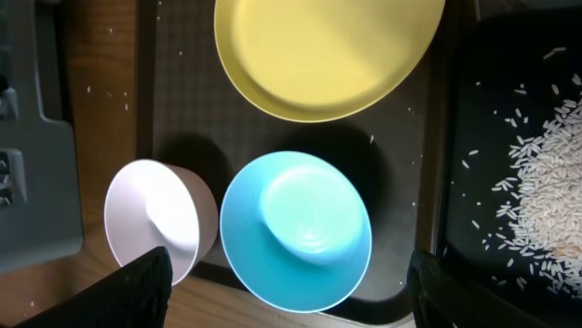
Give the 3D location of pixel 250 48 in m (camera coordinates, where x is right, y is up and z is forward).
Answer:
(-0.038, 0.106, 0.277)

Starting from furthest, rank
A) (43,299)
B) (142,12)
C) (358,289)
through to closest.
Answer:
1. (43,299)
2. (142,12)
3. (358,289)

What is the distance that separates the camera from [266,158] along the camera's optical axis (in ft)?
0.810

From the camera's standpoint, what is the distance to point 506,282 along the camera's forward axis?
0.707 ft

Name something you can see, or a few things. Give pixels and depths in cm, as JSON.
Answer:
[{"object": "black tray", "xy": [494, 90], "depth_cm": 21.3}, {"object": "light-blue bowl", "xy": [297, 231], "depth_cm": 26.8}]

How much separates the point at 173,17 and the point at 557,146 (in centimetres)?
34.8

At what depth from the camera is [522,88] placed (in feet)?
0.677

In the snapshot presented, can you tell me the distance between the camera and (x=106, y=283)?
0.067 metres

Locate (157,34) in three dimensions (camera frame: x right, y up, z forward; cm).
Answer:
(-14.3, 13.8, 31.9)

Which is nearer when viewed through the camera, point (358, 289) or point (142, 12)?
point (358, 289)

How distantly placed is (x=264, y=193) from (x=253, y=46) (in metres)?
0.135

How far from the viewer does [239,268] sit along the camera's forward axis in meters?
0.249

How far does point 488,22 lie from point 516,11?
1.7 centimetres

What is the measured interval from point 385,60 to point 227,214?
0.585 feet

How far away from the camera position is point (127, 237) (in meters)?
0.321

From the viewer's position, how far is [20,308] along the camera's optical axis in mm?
447

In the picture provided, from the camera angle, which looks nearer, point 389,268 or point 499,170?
point 499,170

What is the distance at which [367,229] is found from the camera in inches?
8.71
